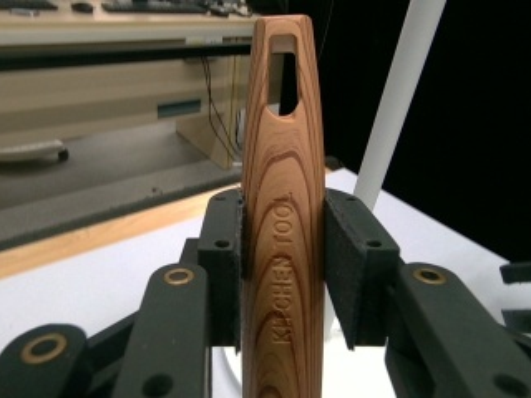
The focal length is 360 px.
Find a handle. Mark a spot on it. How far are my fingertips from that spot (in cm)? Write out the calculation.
Where the fingertips would meet: pixel (274, 223), depth ≈ 11.4 cm
Handle: pixel (282, 241), depth ≈ 9.5 cm
Forward = object depth - fingertip depth = 9.5 - 11.4 = -1.9 cm
Right of the fingertips ≈ 0.1 cm
Down from the fingertips ≈ 0.4 cm
Distance = sqrt(forward^2 + right^2 + down^2) = sqrt((-1.9)^2 + 0.1^2 + 0.4^2) = 1.9 cm
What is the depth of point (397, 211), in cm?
61.4
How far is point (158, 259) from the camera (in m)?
0.472
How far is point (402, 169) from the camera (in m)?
1.235
